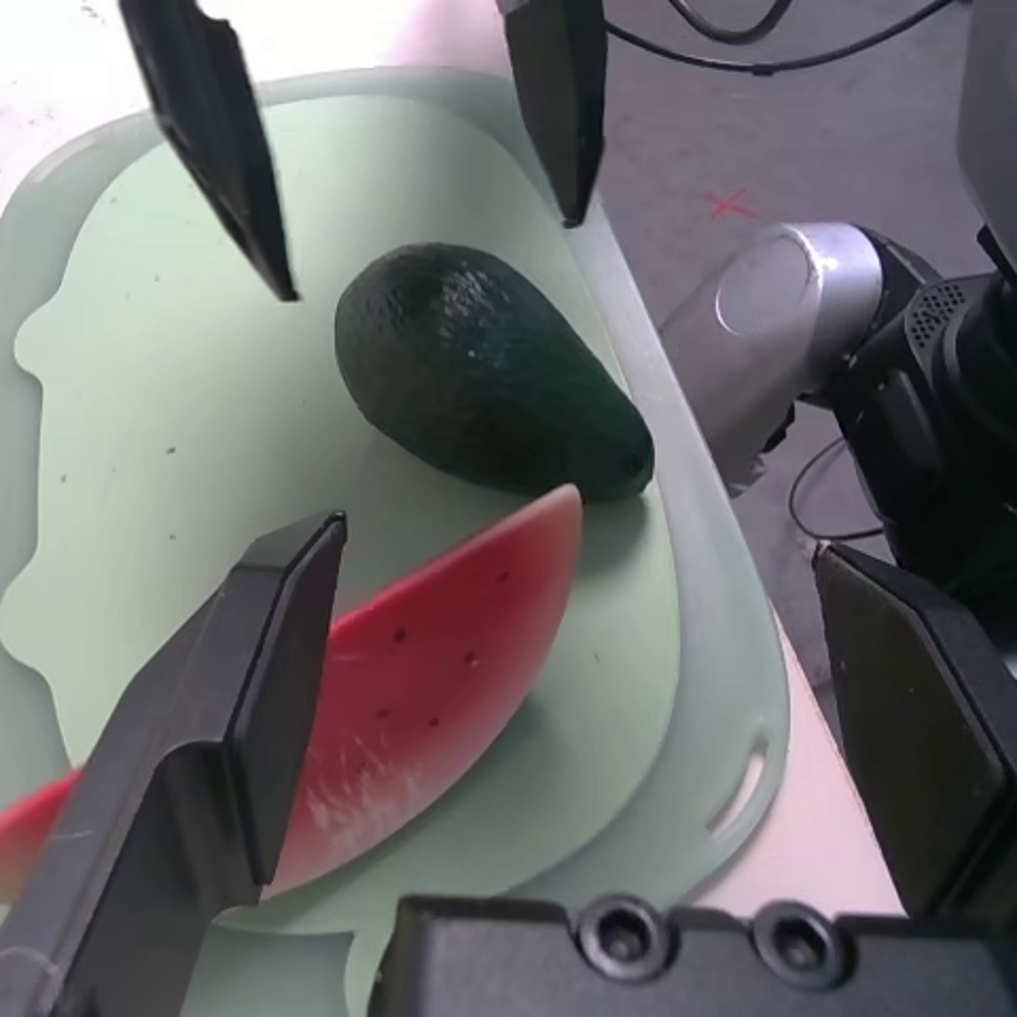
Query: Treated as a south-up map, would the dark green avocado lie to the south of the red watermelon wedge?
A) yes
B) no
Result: A)
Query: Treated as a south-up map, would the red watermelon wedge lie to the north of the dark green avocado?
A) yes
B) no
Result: A)
